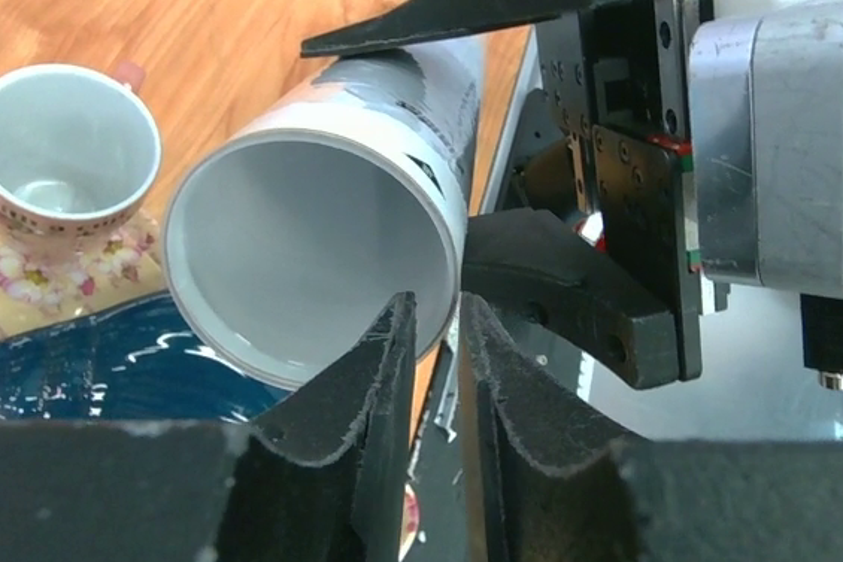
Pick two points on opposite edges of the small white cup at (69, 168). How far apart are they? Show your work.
Real size: about 7.3 cm
Edges: (40, 64), (89, 241)
Apparent size = sqrt((89 - 40)^2 + (241 - 64)^2) = 184 px
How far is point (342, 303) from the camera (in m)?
0.160
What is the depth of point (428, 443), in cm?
39.9
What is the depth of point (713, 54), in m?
0.094
